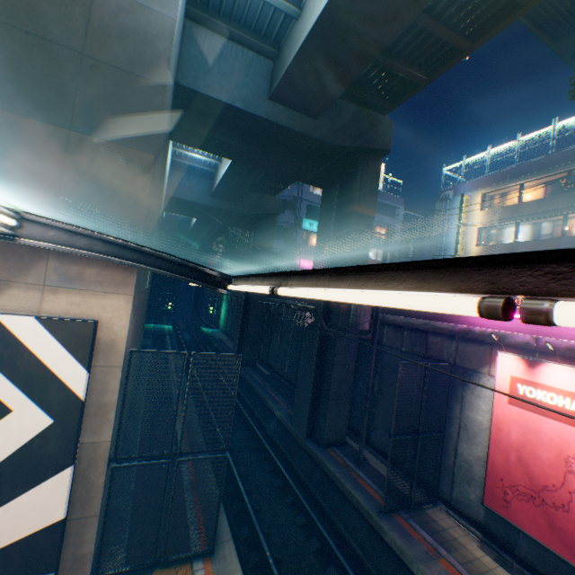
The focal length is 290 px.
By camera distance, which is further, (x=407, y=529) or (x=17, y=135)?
(x=407, y=529)

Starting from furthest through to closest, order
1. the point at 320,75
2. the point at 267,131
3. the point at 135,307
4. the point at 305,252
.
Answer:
the point at 305,252 > the point at 267,131 > the point at 320,75 > the point at 135,307

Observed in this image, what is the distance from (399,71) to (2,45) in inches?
448

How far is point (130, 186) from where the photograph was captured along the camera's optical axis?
19.6 feet

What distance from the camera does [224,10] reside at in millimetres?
9414

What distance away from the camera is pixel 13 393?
459 centimetres

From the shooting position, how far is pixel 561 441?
272 inches

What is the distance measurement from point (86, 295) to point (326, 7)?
29.5 feet

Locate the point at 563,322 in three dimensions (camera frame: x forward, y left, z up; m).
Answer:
(0.88, -0.85, -0.11)

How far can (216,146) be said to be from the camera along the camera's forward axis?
12312mm

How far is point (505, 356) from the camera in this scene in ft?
27.0

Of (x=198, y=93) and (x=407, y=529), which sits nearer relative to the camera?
(x=407, y=529)

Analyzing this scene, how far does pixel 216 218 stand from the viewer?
25.1 metres

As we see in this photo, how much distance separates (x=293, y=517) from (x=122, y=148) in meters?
12.3

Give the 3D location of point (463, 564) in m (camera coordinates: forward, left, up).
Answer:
(7.67, -4.68, -7.39)

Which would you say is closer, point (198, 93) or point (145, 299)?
point (198, 93)

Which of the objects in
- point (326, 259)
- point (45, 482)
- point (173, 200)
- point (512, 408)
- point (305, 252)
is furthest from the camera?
point (305, 252)

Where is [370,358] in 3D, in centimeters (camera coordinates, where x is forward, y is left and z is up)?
(1207, -349, -300)

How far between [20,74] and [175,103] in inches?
249

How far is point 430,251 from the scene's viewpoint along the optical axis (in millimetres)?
28016

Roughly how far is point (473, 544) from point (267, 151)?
50.6 feet

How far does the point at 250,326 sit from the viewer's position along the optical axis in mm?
25750

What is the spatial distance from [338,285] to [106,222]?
5607 mm
